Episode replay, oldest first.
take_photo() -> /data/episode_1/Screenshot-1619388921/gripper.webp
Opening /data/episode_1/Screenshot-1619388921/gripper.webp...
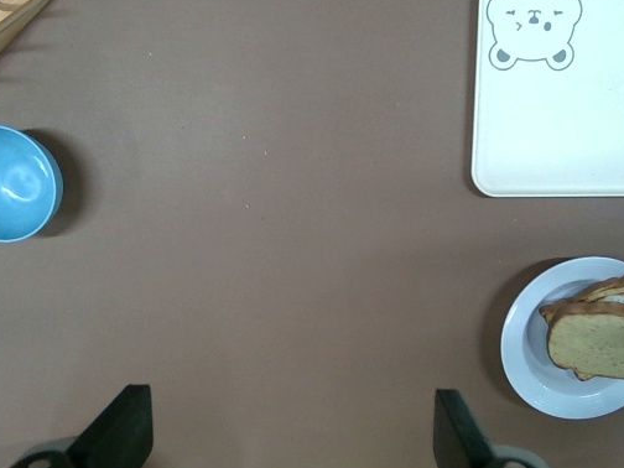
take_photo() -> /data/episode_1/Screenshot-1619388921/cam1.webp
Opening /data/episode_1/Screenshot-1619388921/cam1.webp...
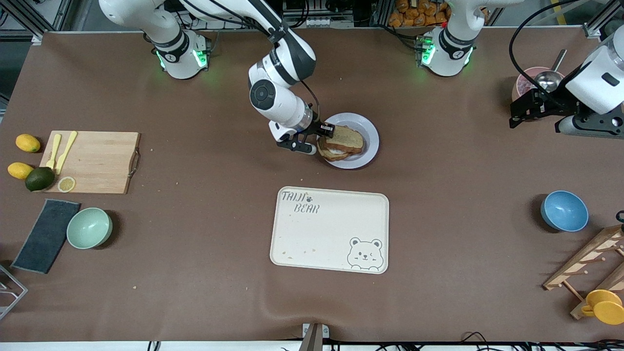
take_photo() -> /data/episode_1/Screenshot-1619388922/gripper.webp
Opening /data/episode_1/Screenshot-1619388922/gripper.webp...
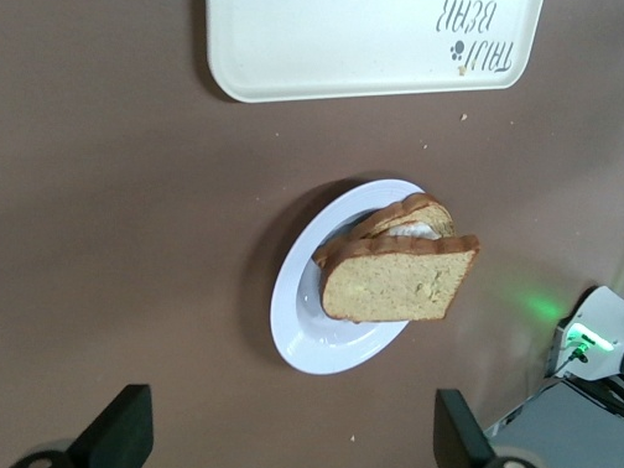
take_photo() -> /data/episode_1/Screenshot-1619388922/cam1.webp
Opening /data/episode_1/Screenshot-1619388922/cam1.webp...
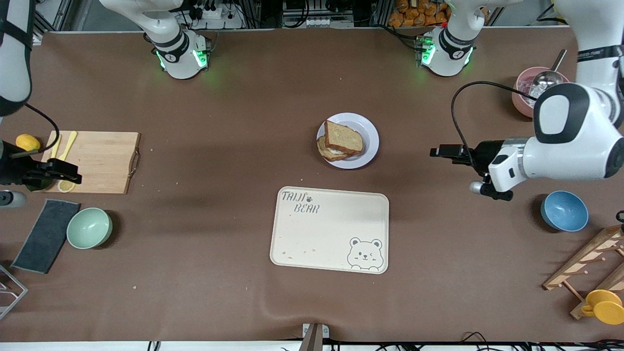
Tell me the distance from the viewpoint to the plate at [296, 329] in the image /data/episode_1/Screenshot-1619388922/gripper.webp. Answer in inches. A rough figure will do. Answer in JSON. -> {"estimate_in": 18}
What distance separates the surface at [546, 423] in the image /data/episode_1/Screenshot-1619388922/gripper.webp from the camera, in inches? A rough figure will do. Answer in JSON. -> {"estimate_in": 40}
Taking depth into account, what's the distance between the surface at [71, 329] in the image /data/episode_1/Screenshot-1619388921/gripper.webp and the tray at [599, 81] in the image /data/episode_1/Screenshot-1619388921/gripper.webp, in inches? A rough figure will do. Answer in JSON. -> {"estimate_in": 29}
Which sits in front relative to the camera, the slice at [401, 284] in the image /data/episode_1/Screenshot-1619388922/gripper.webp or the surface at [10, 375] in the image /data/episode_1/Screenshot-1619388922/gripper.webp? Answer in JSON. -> {"estimate": "surface at [10, 375] in the image /data/episode_1/Screenshot-1619388922/gripper.webp"}
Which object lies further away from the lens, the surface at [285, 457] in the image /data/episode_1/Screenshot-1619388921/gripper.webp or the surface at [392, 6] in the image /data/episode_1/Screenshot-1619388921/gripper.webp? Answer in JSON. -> {"estimate": "surface at [285, 457] in the image /data/episode_1/Screenshot-1619388921/gripper.webp"}
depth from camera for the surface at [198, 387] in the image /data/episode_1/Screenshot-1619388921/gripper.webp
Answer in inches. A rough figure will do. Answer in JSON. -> {"estimate_in": 26}
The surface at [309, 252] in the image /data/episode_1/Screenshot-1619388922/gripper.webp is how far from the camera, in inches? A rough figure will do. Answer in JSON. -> {"estimate_in": 17}
